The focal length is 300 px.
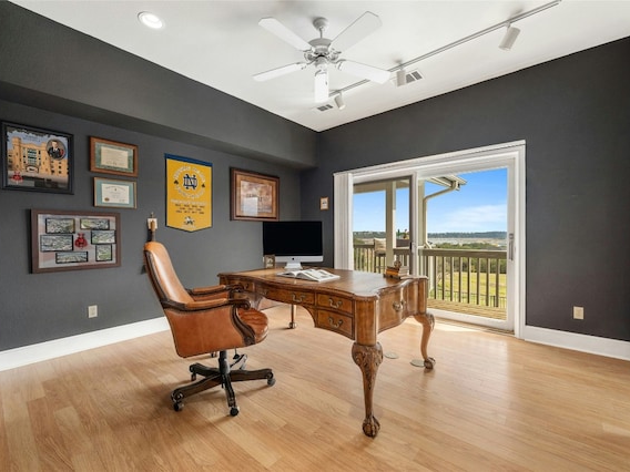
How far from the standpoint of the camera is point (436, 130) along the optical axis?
12.0 ft

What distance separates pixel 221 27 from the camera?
2.43m

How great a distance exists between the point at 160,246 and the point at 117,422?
3.71 feet

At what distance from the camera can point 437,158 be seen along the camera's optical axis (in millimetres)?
3662

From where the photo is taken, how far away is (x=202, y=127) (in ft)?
11.1

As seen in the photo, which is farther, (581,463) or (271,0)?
(271,0)

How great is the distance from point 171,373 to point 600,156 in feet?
13.6

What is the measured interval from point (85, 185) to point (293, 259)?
2.14 metres

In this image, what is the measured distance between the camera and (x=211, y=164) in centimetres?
395

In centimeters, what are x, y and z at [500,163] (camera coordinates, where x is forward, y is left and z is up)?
(335, -210, 82)

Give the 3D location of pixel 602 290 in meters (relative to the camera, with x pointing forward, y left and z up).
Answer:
(2.66, -2.60, -0.49)

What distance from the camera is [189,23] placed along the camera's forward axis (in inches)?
94.5

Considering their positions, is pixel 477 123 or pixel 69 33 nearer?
pixel 69 33

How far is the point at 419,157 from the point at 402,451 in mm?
3208

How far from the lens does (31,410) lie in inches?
76.4

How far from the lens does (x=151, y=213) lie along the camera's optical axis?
3407mm

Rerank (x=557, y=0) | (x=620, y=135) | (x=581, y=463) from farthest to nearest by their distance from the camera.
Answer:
(x=620, y=135) > (x=557, y=0) > (x=581, y=463)

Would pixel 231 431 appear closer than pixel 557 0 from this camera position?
Yes

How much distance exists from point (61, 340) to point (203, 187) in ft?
6.91

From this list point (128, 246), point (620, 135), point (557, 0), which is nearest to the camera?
point (557, 0)

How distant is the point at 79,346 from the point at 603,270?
4.91 m

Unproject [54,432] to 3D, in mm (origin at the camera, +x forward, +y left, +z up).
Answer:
(1731, 1472, -1115)

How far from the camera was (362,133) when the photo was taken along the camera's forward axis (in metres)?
4.38
